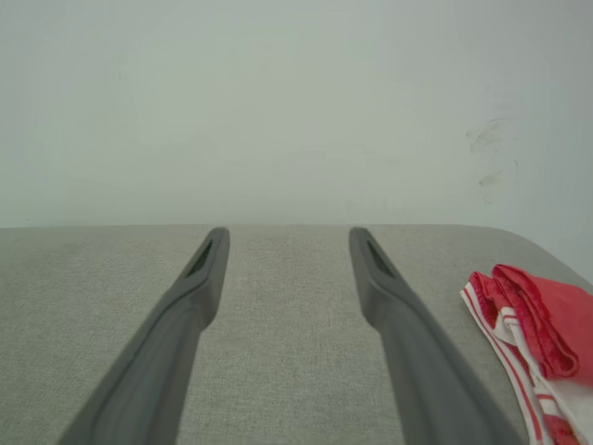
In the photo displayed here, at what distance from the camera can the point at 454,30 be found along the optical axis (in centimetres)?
52.5

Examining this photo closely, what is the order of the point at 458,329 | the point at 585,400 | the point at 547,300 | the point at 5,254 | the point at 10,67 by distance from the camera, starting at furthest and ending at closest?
the point at 10,67
the point at 5,254
the point at 458,329
the point at 547,300
the point at 585,400

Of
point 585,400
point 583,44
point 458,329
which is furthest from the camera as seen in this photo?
point 583,44

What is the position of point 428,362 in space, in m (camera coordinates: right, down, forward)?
(0.028, 0.030, 0.065)

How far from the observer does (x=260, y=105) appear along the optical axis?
59.5 centimetres

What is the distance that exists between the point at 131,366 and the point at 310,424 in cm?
19.0

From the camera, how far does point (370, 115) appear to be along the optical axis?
591 mm

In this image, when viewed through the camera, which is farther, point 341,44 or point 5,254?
point 341,44

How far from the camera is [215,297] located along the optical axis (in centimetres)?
8.6

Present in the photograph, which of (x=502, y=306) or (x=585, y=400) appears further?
(x=502, y=306)

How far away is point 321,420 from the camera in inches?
8.30

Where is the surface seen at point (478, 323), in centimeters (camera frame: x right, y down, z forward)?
(16.9, 9.4, 28.5)

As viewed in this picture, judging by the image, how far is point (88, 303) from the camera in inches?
12.45

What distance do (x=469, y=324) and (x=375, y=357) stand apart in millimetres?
104

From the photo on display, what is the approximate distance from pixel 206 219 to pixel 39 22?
51.9cm

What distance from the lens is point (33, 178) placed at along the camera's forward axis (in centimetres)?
69.6

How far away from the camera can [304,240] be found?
1.461ft

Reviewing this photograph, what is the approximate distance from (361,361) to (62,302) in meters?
0.321

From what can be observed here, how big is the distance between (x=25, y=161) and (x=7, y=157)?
0.157 feet

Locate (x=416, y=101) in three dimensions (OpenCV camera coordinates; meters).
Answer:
(0.227, -0.232, 0.575)

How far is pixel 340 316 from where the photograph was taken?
0.972 ft

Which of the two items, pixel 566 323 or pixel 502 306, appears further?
pixel 502 306

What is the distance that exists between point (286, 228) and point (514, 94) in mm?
494
